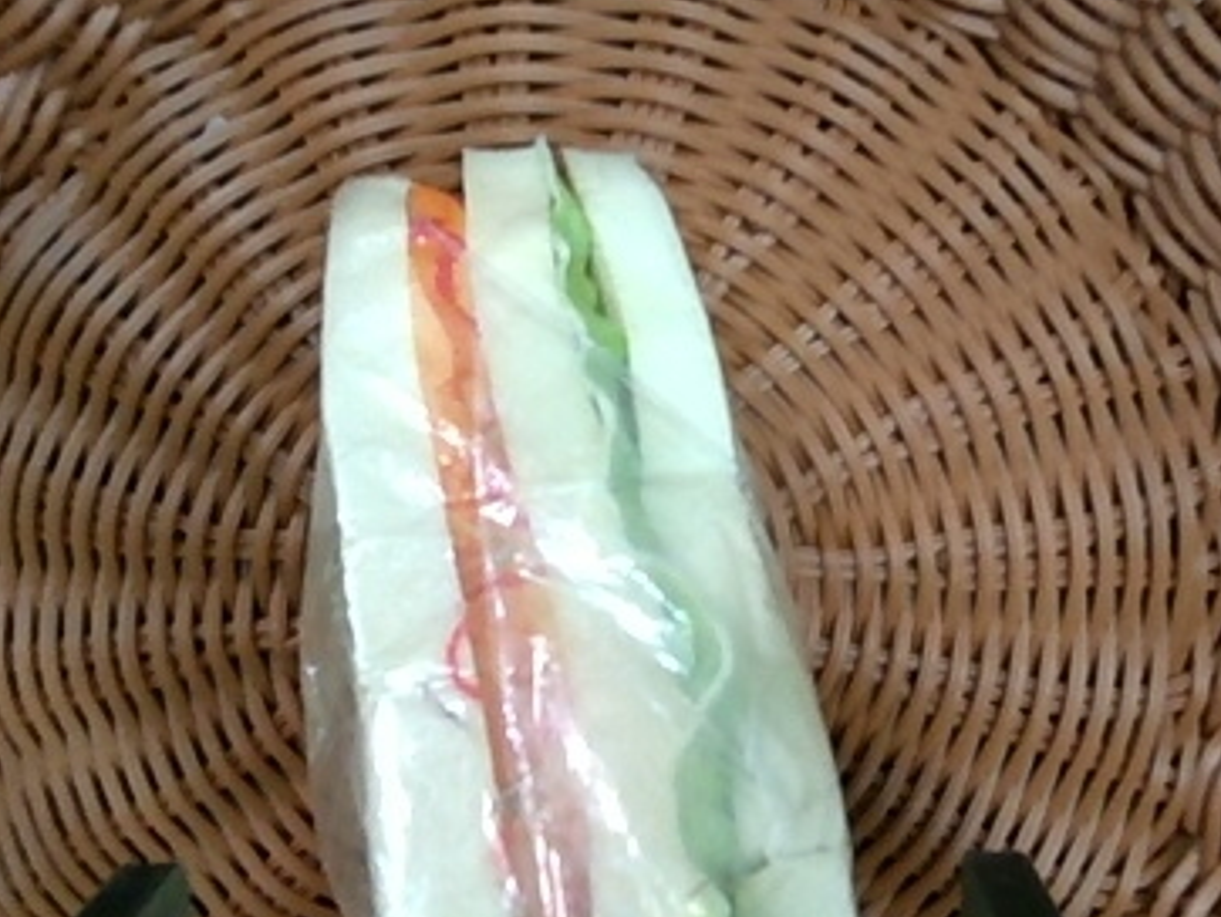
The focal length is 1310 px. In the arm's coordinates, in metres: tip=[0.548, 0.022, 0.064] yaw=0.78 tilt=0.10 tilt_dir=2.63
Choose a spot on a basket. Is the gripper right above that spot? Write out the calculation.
Basket: at (1121, 193)
Spot straight below the gripper: (567, 816)
Offset right in the image ≈ 0.086 m
Offset up in the image ≈ 0.081 m
Image right, in the arm's axes = (cos(yaw), sin(yaw)) = (cos(0.78), sin(0.78)) = (0.711, 0.703)
Image up, in the arm's axes = (-sin(yaw), cos(yaw)) = (-0.703, 0.711)
Move = offset right · image right + offset up · image up = 0.086 · (0.711, 0.703) + 0.081 · (-0.703, 0.711) = (0.004, 0.118) m
Target = tip + move = (0.548, 0.022) + (0.004, 0.118) = (0.552, 0.140) m
Length of the move = √(0.004² + 0.118²) = 0.118 m
Lined up (within 0.02 m)? 0.118 ≥ 0.02, so no
